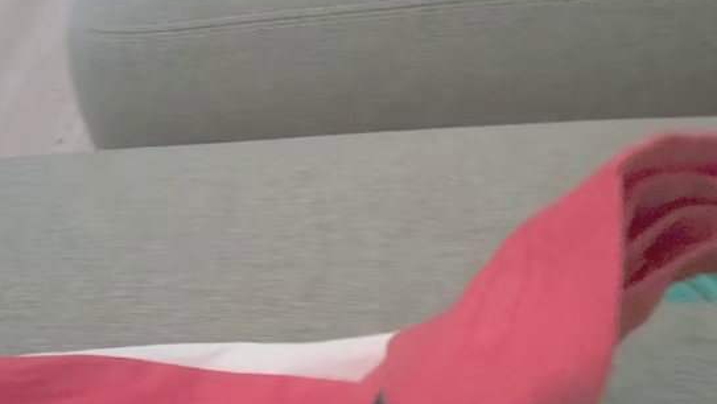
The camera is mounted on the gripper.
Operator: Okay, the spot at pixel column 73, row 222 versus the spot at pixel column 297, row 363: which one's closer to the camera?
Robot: The spot at pixel column 297, row 363
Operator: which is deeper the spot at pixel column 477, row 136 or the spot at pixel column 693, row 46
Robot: The spot at pixel column 693, row 46
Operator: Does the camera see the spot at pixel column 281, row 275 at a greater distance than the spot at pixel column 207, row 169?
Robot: No
